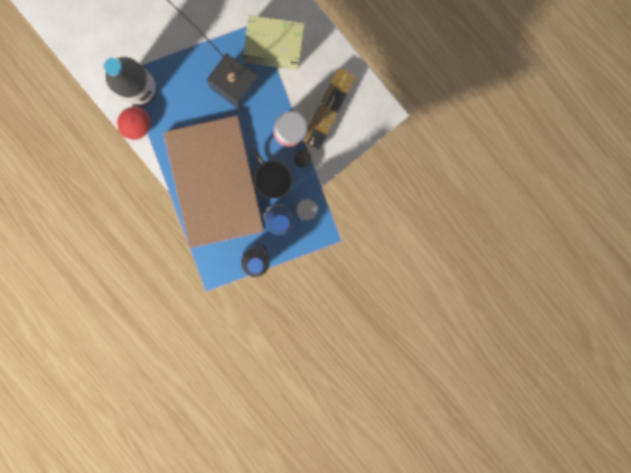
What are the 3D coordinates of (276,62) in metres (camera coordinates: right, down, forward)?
(-0.083, -0.370, 1.421)

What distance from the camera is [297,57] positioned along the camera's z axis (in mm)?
1390

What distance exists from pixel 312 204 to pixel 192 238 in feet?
0.893

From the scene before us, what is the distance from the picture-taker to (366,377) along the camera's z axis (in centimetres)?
236.9

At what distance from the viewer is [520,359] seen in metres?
2.410

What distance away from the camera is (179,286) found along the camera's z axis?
90.14 inches

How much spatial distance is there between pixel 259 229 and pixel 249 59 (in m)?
0.368

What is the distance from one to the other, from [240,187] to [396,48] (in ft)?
3.531

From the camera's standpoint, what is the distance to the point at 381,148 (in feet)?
7.583

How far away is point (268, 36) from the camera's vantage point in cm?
138.1

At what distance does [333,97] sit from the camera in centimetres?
145.7

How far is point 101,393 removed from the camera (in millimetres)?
2296

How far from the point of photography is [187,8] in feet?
4.762

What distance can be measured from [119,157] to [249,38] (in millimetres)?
1017

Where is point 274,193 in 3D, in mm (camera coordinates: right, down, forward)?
(-90, -95, 1496)

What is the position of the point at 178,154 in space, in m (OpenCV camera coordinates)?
(-0.297, -0.177, 1.444)
